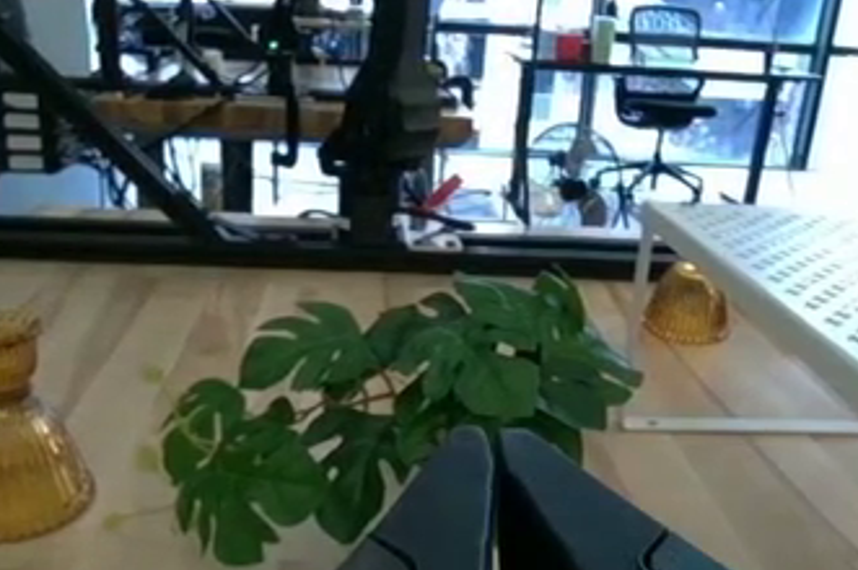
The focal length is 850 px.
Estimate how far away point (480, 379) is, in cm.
28.2
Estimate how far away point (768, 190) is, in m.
3.67
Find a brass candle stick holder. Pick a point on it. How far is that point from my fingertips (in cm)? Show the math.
Where the fingertips would meet: pixel (512, 479), depth ≈ 10.9 cm
Brass candle stick holder: pixel (14, 493), depth ≈ 37.4 cm
Ahead = object depth − fingertip depth = 37.4 − 10.9 = 26.5 cm
Right of the fingertips ≈ -19.5 cm
Down from the fingertips ≈ 5.2 cm
Total distance = √(ahead² + right² + down²) = √(26.5² + (-19.5)² + 5.2²) = 33.3 cm
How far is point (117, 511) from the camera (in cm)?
39.9
